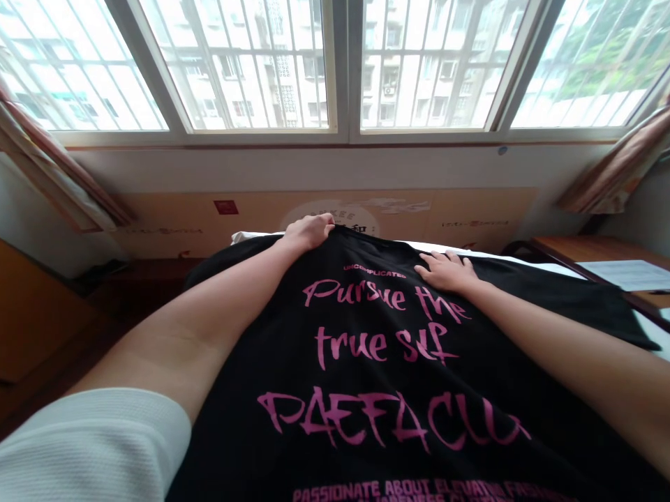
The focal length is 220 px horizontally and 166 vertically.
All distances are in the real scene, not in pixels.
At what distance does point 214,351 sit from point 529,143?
1548 mm

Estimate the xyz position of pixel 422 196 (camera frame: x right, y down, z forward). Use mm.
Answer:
(477, -398, 1200)

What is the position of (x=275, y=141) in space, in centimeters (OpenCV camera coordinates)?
(-27.5, -67.5, 104.7)

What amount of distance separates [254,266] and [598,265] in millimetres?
1374

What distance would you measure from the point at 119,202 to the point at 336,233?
135.1cm

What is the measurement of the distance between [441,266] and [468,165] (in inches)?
40.03

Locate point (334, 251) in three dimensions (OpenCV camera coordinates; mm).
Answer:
(-1, 0, 463)

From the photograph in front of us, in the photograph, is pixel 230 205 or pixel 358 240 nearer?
pixel 358 240

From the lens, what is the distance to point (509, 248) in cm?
128.8

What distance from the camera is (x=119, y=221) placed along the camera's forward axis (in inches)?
49.75

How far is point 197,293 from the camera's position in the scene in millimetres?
218

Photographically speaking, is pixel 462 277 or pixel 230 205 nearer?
pixel 462 277

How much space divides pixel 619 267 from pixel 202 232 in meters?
1.990

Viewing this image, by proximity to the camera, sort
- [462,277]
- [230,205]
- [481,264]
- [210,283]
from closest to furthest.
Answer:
[210,283] < [462,277] < [481,264] < [230,205]

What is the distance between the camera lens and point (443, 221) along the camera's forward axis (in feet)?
4.310

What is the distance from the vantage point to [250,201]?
1.199 m

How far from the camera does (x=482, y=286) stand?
1.127ft

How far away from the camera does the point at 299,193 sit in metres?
1.175

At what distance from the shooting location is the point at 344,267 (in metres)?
0.422

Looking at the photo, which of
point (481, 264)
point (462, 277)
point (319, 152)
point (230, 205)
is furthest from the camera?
point (230, 205)

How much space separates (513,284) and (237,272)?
0.469 meters

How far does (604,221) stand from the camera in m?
1.308
